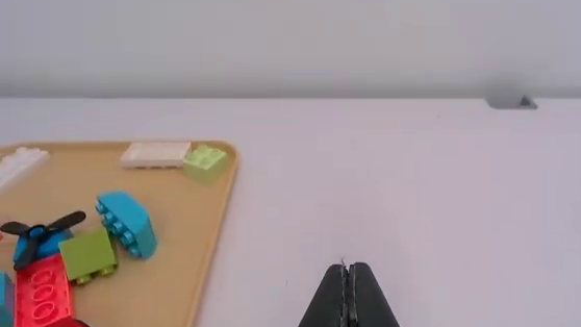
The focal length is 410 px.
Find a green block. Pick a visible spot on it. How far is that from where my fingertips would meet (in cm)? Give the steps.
Where the fingertips would meet: at (344, 287), depth: about 9.5 cm
Green block: at (89, 255), depth: about 29.7 cm
Ahead = object depth - fingertip depth = 29.7 - 9.5 = 20.2 cm
Right of the fingertips: about -18.7 cm
Down from the fingertips: about 5.1 cm
Distance = sqrt(ahead^2 + right^2 + down^2) = sqrt(20.2^2 + (-18.7)^2 + 5.1^2) = 28.0 cm
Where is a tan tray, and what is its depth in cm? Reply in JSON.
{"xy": [142, 307], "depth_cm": 28.8}
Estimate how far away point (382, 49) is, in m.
0.560
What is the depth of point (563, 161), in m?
0.445
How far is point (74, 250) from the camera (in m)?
0.295
